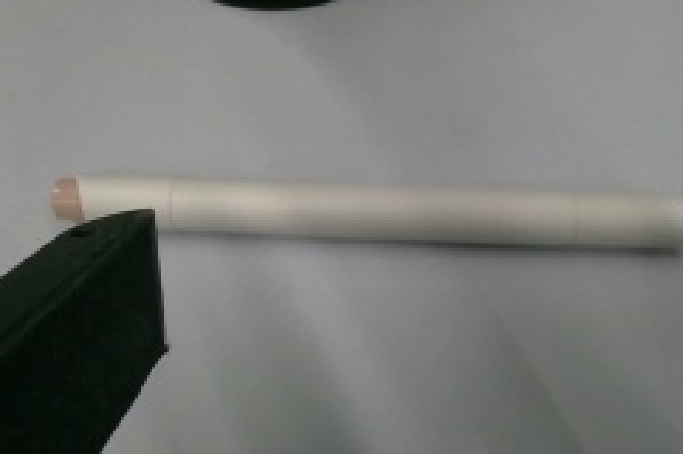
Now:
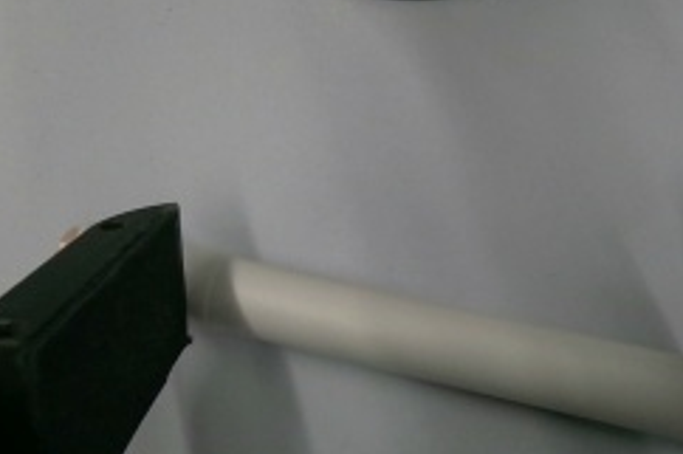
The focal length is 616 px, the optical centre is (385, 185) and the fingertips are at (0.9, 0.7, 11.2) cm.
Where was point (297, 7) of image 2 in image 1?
[208, 25]
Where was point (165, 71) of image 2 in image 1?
[112, 83]
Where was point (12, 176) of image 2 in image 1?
out of view
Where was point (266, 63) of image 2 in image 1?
[191, 67]
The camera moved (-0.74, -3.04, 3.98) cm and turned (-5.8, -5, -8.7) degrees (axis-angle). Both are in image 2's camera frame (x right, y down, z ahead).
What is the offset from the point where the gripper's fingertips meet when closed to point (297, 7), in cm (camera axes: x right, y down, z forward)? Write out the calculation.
Match in image 1: (208, 25)
Lens distortion: small
With the camera's turn undone = (208, 25) rotated by (5.8, 5, 8.7) degrees = (291, -61)
Shift in y = -61 - 7 = -68 px
Pixels from centre = -61 - 185 = -246 px
Depth = (focal length * move down - pixels from centre * move ahead) / shift = (616 * (-3.04) - (-246) * 3.98) / (-68) = (-1872.64 - (-979.08)) / (-68) = -893.56 / (-68) = 13.1 cm
Right of the camera = (x - centre x) * depth / focal length = (297 - 385) * 13.1 / 616 = -1.9 cm
Down from the camera = (y - centre y) * depth / focal length = (7 - 185) * 13.1 / 616 = -3.8 cm
From the fingertips = (right, down, depth) - fingertips = (-1.9, -3.8, 13.1) - (0.9, 0.7, 11.2) = (-2.8, -4.5, 1.9) cm
Between the fingers? no
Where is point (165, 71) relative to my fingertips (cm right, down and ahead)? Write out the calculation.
Match in image 1: (112, 83)
Lens distortion: small
With the camera's turn undone = (112, 83) rotated by (5.8, 5, 8.7) degrees = (191, -14)
Shift in y = -14 - 71 = -85 px
Pixels from centre = -14 - 185 = -199 px
Depth = (focal length * move down - pixels from centre * move ahead) / shift = (616 * (-3.04) - (-199) * 3.98) / (-85) = (-1872.64 - (-792.02)) / (-85) = -1080.62 / (-85) = 12.7 cm
Right of the camera = (x - centre x) * depth / focal length = (165 - 385) * 12.7 / 616 = -4.5 cm
Down from the camera = (y - centre y) * depth / focal length = (71 - 185) * 12.7 / 616 = -2.4 cm
From the fingertips = (right, down, depth) - fingertips = (-4.5, -2.4, 12.7) - (0.9, 0.7, 11.2) = (-5.4, -3.1, 1.5) cm
Between the fingers? no
